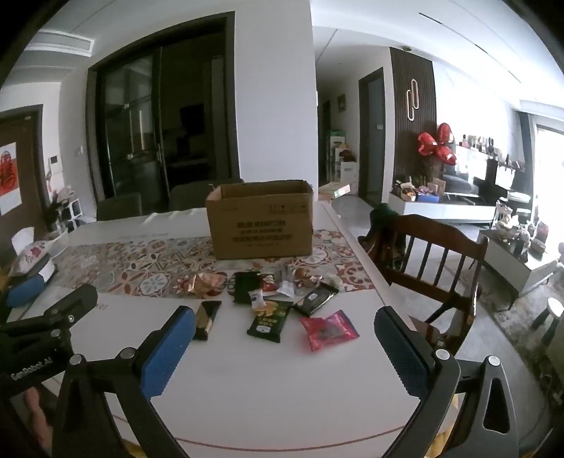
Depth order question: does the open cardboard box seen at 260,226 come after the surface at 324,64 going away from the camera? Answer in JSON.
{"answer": false}
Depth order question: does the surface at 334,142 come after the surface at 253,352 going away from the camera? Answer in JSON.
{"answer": true}
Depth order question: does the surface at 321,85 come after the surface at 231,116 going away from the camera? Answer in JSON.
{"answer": true}
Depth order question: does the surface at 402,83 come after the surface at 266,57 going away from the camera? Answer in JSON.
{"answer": true}
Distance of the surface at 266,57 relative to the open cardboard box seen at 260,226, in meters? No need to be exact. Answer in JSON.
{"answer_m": 1.5}
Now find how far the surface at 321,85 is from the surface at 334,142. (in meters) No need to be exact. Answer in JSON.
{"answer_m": 1.3}
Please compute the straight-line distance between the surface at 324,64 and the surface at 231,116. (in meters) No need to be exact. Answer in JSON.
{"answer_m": 2.7}
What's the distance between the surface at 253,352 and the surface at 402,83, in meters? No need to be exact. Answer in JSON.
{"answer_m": 2.9}
